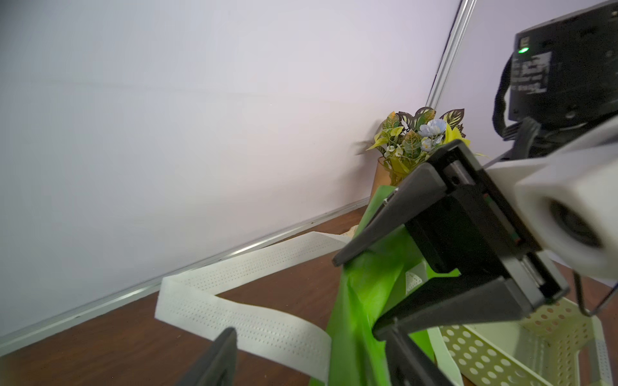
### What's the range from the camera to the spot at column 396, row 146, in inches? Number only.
23.3

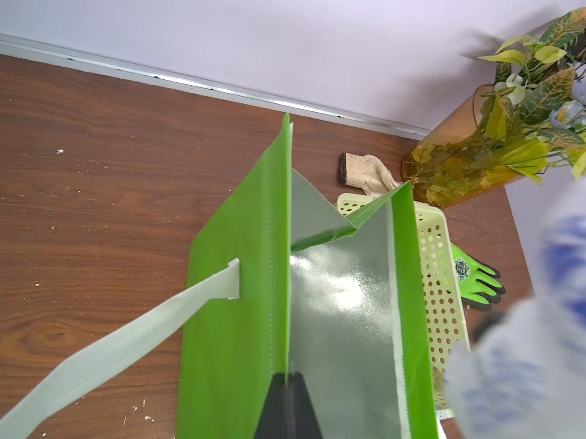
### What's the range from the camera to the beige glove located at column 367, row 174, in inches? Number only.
20.0

